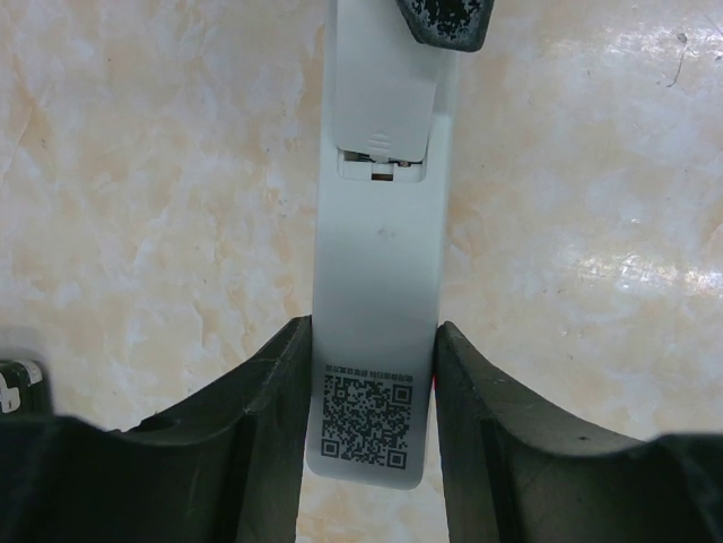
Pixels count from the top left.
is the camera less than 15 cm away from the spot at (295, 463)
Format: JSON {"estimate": true}
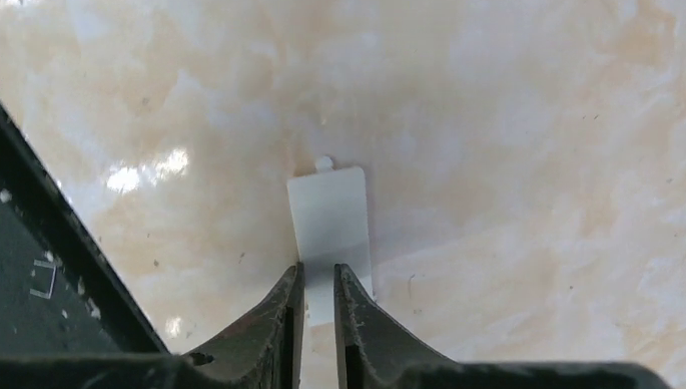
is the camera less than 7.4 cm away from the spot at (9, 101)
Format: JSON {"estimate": false}
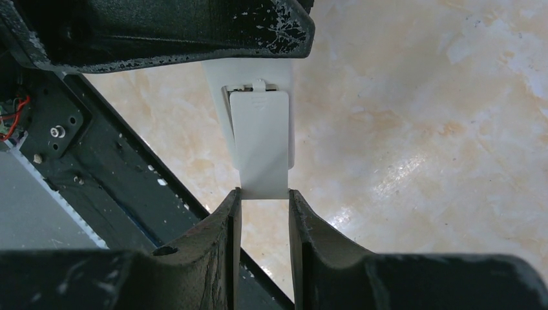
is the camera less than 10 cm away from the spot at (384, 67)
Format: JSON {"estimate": false}
